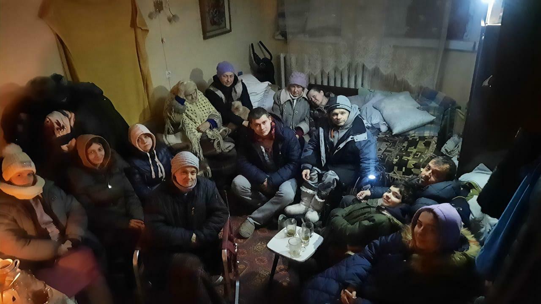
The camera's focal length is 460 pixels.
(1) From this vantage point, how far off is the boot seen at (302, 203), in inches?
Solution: Estimated at 161.6 in.
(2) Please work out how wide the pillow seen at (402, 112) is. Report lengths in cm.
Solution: My estimate is 57.0 cm.
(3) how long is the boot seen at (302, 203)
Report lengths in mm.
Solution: around 304 mm
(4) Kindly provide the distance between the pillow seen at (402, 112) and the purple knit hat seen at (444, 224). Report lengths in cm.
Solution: Somewhere around 188.9 cm.
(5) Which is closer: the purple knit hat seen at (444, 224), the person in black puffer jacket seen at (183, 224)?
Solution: Pretty sure it's the purple knit hat.
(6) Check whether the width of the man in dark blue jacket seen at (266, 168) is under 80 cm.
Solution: yes
